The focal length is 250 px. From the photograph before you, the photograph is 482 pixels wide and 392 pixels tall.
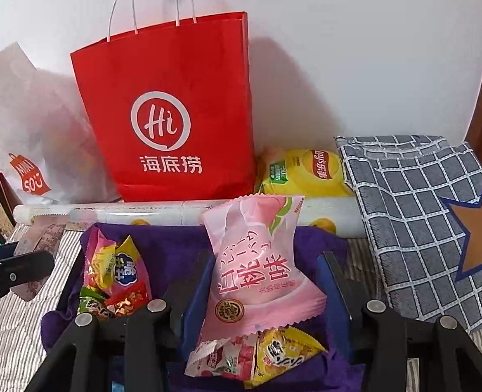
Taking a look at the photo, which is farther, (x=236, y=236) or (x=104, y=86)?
(x=104, y=86)

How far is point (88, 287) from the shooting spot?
0.250 meters

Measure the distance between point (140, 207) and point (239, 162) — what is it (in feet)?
0.498

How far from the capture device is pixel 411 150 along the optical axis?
13.64 inches

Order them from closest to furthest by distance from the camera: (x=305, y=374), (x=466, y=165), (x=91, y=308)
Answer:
(x=305, y=374)
(x=91, y=308)
(x=466, y=165)

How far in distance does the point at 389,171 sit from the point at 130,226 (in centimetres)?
38.0

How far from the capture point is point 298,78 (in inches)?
14.09

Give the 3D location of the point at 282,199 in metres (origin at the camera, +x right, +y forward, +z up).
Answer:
(0.020, 0.118, -0.002)

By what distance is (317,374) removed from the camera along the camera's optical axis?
0.192 m

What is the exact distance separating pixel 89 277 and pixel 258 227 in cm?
25.4

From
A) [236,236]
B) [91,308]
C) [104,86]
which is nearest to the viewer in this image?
[236,236]

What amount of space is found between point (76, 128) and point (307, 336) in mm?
435

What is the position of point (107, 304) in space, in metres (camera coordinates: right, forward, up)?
(-0.153, 0.239, -0.120)

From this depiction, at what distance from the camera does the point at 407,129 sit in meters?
0.386

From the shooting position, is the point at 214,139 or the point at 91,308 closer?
the point at 91,308

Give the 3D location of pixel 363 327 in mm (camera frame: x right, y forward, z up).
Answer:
(39, 68, -43)

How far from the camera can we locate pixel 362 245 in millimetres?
325

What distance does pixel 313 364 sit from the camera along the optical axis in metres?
0.206

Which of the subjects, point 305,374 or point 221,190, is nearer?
point 305,374

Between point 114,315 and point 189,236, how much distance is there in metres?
0.143

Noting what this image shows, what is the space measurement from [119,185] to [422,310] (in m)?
0.454

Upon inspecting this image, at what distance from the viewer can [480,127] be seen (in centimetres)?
32.0

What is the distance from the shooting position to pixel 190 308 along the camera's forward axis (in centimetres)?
8.0
